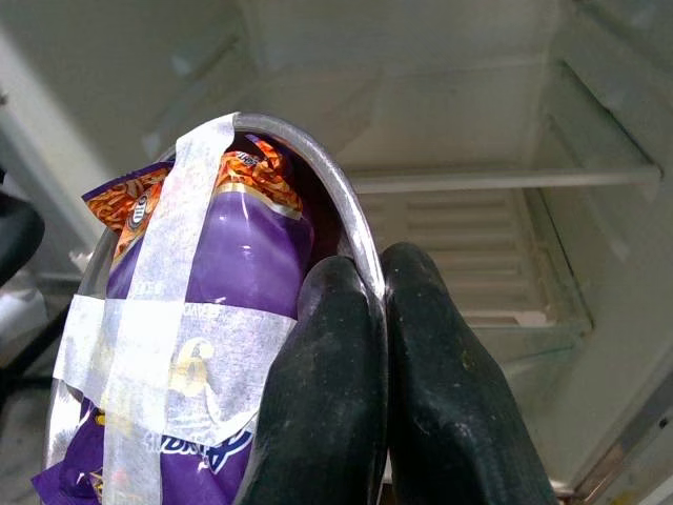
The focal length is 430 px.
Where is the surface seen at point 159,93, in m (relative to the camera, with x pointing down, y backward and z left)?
(-0.126, -0.340, 0.141)

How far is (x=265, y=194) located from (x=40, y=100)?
0.194m

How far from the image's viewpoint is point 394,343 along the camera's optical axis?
69 millimetres

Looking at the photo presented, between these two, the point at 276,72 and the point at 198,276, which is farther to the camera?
the point at 276,72

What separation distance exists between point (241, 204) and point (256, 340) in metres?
0.038

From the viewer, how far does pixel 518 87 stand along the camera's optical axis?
0.475m

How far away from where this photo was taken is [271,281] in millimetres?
113

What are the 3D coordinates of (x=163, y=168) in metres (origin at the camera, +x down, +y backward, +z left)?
(-0.028, -0.149, 0.060)

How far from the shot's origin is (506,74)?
1.529ft

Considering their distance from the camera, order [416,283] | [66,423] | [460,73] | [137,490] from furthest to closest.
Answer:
1. [460,73]
2. [66,423]
3. [137,490]
4. [416,283]

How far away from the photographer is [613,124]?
1.153ft

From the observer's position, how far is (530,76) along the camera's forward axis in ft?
1.524

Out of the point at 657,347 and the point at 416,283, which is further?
the point at 657,347

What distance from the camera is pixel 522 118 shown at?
50.0cm

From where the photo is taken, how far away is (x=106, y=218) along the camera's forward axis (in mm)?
163

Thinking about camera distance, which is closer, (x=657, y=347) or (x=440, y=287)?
(x=440, y=287)

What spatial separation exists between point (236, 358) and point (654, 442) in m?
0.378

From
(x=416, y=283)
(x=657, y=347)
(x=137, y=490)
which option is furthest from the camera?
(x=657, y=347)

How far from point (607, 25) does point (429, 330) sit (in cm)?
41.2

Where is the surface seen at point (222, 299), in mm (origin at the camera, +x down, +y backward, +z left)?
(13, -110, 29)

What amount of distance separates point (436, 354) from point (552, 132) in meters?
0.492

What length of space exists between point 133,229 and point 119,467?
0.076 meters

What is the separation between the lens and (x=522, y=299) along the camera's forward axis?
15.78 inches
